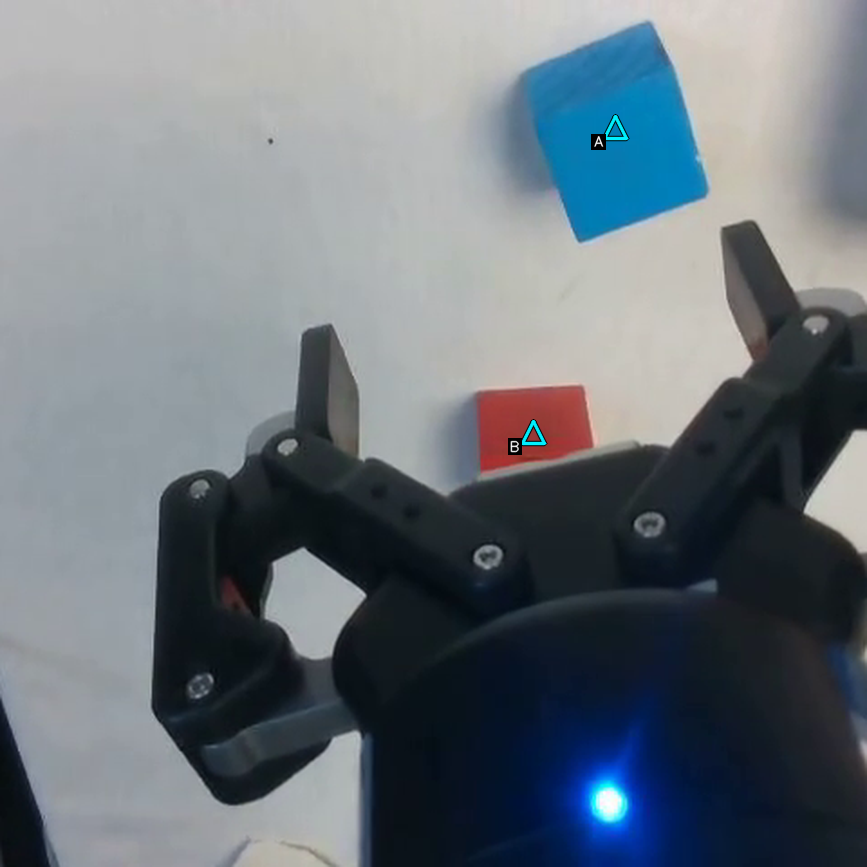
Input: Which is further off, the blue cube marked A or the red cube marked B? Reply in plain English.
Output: Between the red cube marked B and the blue cube marked A, the one that lies farther from the camera is the red cube.
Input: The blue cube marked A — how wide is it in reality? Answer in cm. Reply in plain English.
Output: For the blue cube marked A, the width is 4.8 cm.
